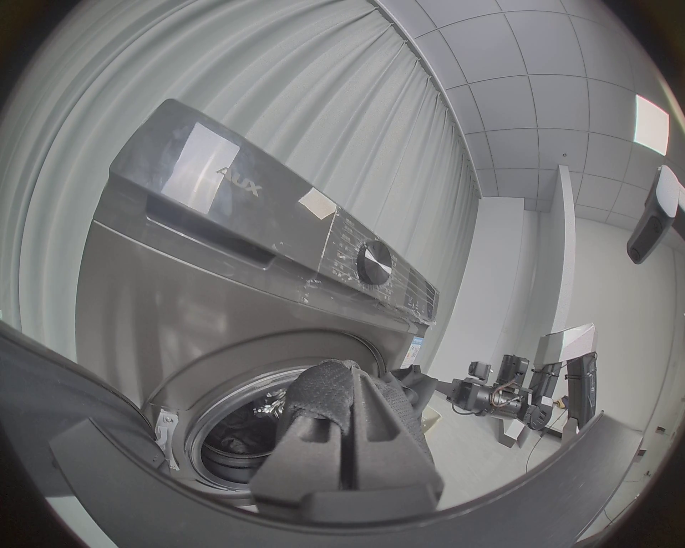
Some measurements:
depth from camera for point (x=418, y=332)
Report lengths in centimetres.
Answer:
40.1 cm
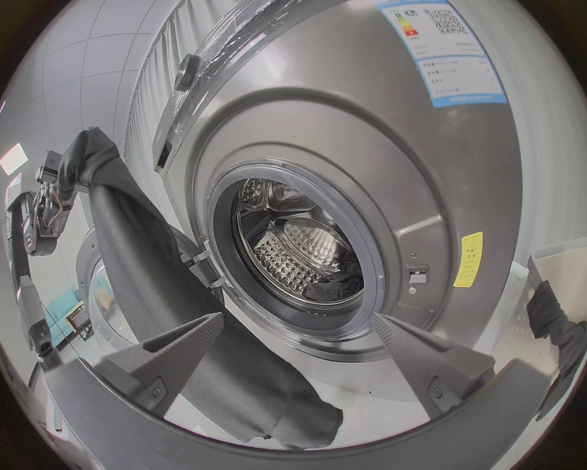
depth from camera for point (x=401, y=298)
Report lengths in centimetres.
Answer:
15.0 cm
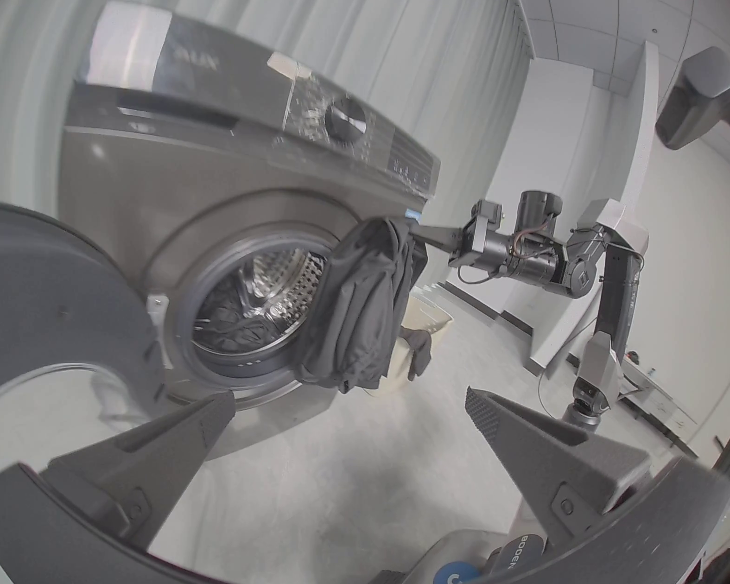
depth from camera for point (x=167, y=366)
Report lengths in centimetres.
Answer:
27.6 cm
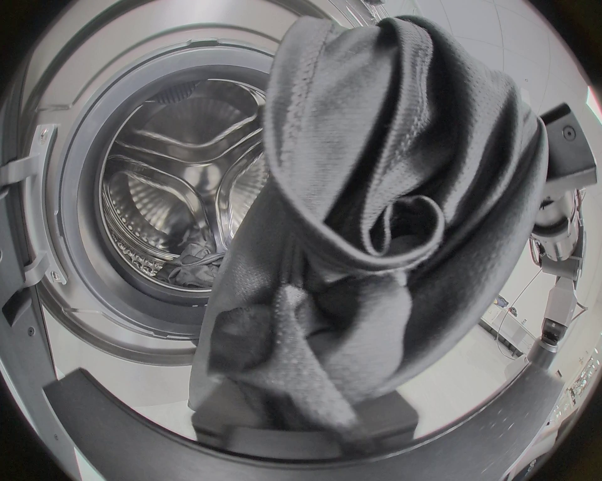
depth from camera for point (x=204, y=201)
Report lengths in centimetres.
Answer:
36.3 cm
